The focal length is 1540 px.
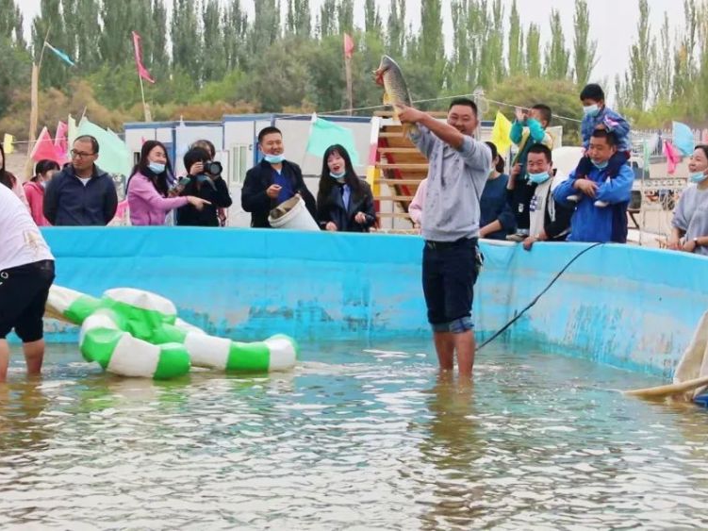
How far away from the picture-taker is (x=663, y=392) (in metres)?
9.00

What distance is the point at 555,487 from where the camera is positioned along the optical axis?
660cm

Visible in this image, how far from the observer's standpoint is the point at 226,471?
6.90 meters

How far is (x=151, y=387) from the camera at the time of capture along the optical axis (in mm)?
9673

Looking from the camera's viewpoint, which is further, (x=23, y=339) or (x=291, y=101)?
(x=291, y=101)

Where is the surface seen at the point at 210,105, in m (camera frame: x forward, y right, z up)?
(68.05, -6.33, 7.08)

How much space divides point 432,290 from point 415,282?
295 centimetres

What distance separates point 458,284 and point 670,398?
1.62 meters

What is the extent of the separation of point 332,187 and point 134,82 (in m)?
61.3

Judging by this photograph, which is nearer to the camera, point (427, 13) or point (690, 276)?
point (690, 276)

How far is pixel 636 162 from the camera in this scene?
4092 centimetres

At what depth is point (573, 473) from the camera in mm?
6888

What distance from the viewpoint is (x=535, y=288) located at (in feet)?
40.4

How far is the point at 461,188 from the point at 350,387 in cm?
147

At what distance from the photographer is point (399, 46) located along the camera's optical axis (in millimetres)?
74486

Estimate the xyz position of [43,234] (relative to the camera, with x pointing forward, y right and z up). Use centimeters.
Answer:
(1242, -250, 25)

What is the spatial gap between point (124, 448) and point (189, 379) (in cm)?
264

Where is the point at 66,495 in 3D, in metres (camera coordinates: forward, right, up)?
(6.34, -1.18, -0.95)

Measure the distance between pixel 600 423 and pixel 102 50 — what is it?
7060 centimetres

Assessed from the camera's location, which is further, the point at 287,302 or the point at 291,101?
the point at 291,101

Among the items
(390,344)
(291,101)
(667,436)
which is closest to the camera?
(667,436)

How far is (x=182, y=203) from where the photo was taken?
1340 centimetres

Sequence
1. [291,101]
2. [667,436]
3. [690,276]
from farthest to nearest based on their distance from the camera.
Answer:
[291,101]
[690,276]
[667,436]
